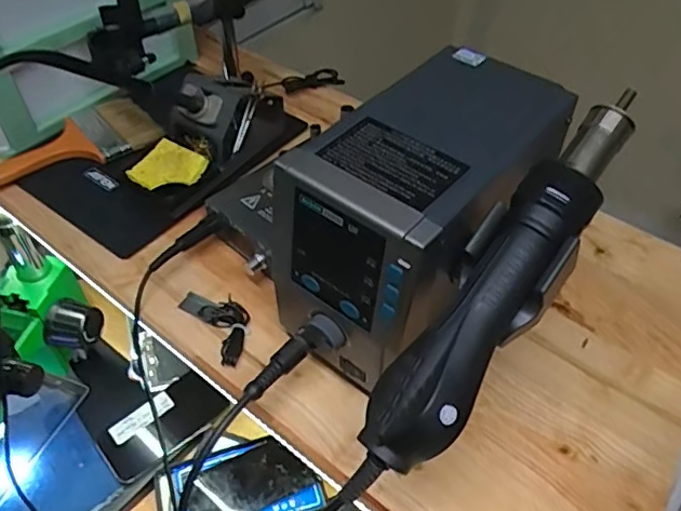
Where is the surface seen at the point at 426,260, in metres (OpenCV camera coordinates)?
(0.046, 0.003, 0.321)

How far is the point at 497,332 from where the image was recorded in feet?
1.063

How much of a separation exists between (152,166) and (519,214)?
340mm

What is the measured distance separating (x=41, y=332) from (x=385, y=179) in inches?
17.28

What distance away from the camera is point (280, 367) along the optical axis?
40.6 centimetres

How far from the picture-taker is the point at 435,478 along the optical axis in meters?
0.392

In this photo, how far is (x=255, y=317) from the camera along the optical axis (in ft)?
1.563

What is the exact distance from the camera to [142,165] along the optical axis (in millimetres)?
540

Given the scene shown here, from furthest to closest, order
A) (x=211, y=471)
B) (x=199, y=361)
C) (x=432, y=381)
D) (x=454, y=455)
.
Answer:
1. (x=211, y=471)
2. (x=199, y=361)
3. (x=454, y=455)
4. (x=432, y=381)

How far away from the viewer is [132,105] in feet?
2.025

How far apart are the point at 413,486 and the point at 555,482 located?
0.092m

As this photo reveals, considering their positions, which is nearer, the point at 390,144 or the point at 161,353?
the point at 390,144

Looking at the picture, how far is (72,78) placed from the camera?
1.930 ft

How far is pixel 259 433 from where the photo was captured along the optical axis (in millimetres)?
700

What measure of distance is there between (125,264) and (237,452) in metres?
0.278

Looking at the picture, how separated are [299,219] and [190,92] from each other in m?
0.237

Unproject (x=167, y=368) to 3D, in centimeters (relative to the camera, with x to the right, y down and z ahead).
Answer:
(-21.6, 14.1, 74.9)

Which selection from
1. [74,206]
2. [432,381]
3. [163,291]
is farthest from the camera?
[74,206]

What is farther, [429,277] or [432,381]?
[429,277]

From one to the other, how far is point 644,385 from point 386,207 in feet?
0.842

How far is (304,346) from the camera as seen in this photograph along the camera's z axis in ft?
1.358

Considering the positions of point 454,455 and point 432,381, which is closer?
point 432,381

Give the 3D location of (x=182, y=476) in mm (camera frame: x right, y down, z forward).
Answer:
(-172, 240, 653)
